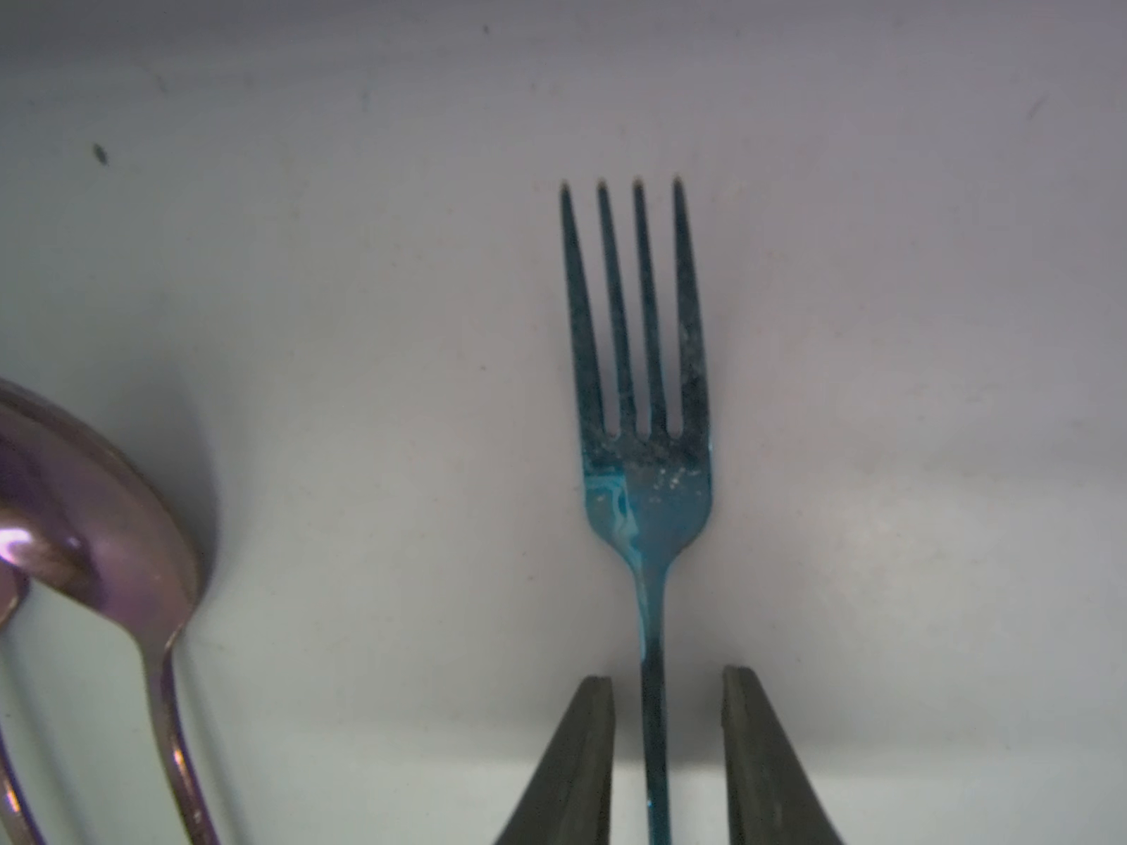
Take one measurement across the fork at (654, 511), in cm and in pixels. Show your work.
True size: about 2.2 cm
Endpoints: (587, 517), (711, 506)
Apparent size = sqrt((711 - 587)^2 + (517 - 506)^2) = 124 px
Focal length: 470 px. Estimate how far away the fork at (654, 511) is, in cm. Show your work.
Depth = focal length * true size / apparent size = 470 * 2.2 / 124 = 8.3 cm
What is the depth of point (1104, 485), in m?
0.079
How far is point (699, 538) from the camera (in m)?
0.085
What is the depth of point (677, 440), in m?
0.081
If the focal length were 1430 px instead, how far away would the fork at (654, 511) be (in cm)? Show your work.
Depth = focal length * true size / apparent size = 1430 * 2.2 / 124 = 25.4 cm
